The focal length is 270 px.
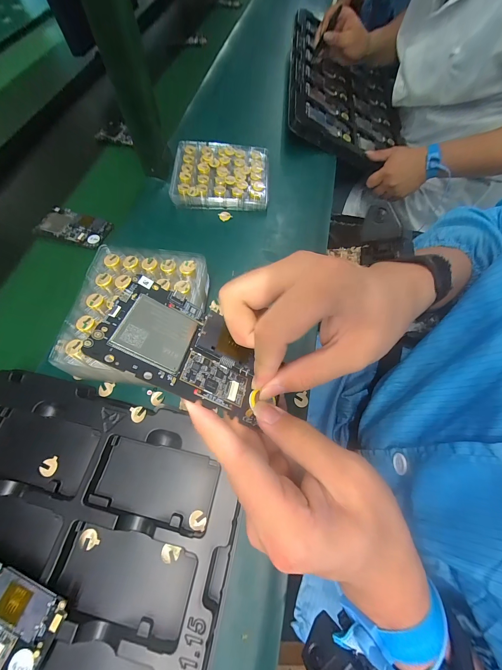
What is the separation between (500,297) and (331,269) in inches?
7.41

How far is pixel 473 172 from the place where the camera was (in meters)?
0.558

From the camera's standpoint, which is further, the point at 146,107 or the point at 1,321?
the point at 1,321

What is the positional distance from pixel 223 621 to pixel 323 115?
838mm

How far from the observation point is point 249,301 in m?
0.166

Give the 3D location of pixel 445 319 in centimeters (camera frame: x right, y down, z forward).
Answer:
(20.0, -1.6, 27.4)

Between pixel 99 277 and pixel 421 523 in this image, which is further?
pixel 99 277

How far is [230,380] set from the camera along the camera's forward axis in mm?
181

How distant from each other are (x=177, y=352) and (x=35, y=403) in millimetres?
269

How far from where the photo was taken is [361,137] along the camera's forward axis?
0.607m

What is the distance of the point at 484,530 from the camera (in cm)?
17.1

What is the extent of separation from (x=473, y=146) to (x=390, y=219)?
1.736 ft

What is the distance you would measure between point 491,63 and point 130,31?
0.621 meters

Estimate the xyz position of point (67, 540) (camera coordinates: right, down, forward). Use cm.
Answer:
(-18.5, 20.7, 26.9)

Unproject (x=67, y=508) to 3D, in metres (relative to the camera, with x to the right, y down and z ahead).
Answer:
(-0.192, 0.181, 0.277)

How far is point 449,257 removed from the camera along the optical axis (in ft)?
0.889

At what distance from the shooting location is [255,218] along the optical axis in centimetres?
48.2

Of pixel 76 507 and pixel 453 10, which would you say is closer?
pixel 76 507

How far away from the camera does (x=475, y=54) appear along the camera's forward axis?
0.489m

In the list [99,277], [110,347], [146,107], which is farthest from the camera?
[146,107]

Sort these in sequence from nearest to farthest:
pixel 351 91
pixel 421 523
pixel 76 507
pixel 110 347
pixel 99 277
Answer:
pixel 110 347, pixel 421 523, pixel 76 507, pixel 99 277, pixel 351 91

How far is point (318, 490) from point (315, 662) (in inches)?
5.07

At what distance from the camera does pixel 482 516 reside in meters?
0.175
